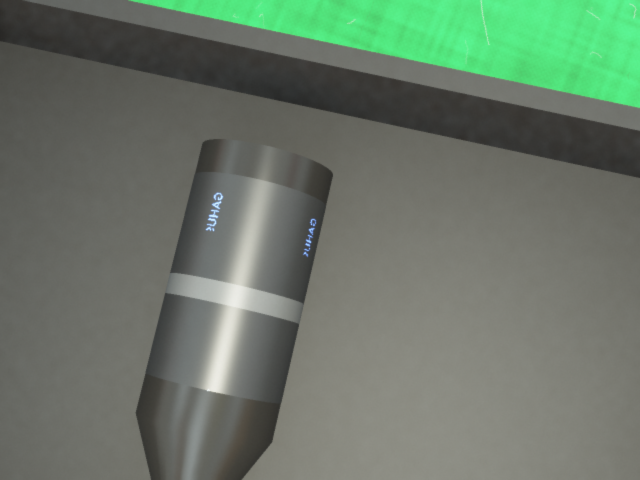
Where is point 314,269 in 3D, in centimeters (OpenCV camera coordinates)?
(-0.3, 1.4, 44.7)

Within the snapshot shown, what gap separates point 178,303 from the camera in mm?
392

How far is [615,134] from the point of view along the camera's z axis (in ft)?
1.286

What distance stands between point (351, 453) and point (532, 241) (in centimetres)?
13.4

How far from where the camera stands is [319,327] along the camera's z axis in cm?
44.4

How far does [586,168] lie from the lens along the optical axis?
1.481ft

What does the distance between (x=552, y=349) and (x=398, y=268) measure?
0.083 meters

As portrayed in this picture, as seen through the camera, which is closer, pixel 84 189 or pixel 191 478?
pixel 191 478

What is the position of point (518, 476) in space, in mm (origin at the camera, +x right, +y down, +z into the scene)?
(93, 111, 432)

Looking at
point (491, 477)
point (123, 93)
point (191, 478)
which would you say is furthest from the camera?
point (123, 93)

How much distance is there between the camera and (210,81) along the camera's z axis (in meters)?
0.452

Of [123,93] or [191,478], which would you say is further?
[123,93]

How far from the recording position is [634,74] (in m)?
0.460

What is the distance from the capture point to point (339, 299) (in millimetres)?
445

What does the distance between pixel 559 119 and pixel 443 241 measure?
8.8cm

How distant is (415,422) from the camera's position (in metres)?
0.437

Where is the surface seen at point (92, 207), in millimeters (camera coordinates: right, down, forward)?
(-112, -16, 454)

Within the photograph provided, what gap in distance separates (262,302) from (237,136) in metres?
0.105

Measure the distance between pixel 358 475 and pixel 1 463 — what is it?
170mm

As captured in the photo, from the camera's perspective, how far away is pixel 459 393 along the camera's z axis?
1.437 ft

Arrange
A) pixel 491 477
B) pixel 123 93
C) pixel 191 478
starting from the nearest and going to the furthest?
pixel 191 478, pixel 491 477, pixel 123 93

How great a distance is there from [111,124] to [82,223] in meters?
0.051
